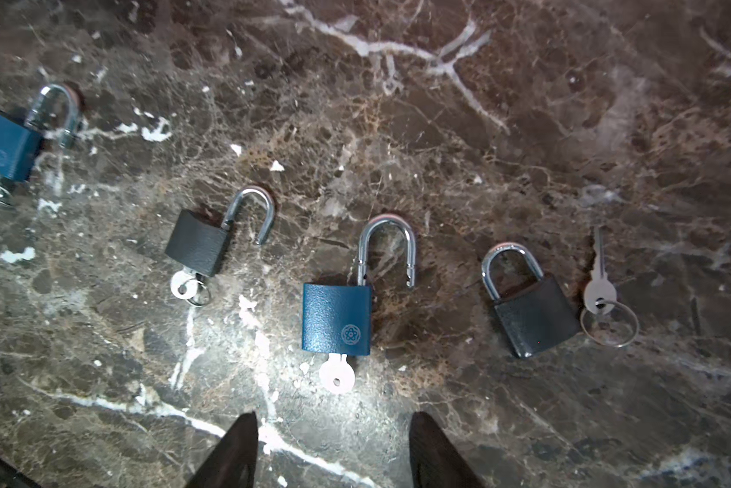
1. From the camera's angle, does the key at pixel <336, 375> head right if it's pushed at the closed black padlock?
yes
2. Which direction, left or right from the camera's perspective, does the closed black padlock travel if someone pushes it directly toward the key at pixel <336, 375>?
left
